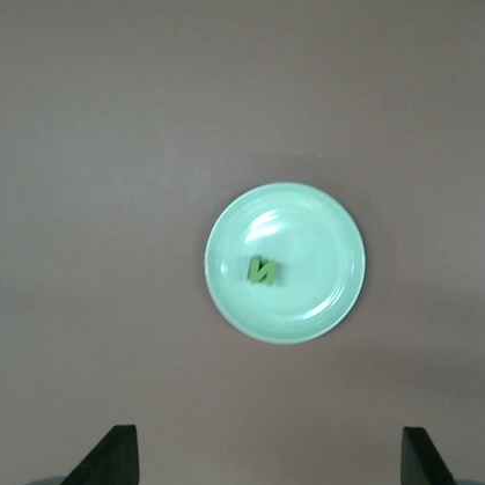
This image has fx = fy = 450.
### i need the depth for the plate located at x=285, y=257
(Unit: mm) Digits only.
581

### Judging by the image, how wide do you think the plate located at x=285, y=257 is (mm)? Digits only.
200

